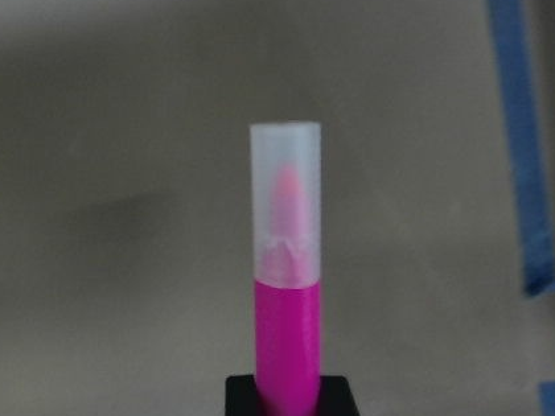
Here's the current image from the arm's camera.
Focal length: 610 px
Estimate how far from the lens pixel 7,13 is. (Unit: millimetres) 179
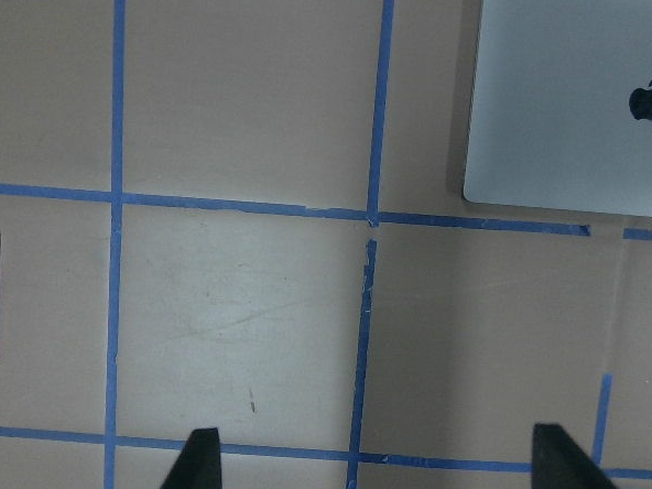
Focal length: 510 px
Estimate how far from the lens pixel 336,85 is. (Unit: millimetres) 471
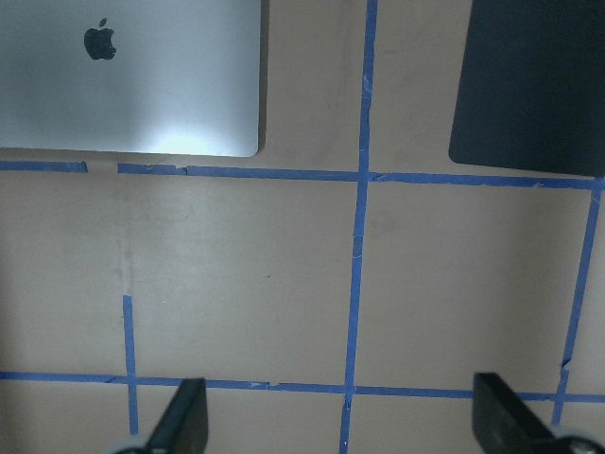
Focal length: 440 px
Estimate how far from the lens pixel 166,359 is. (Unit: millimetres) 494
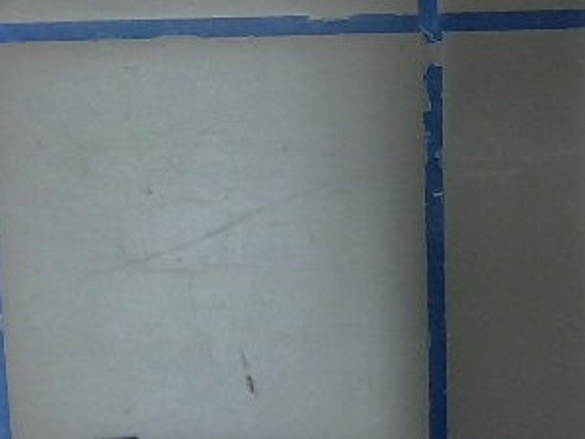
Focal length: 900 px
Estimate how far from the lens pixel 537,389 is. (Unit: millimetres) 504
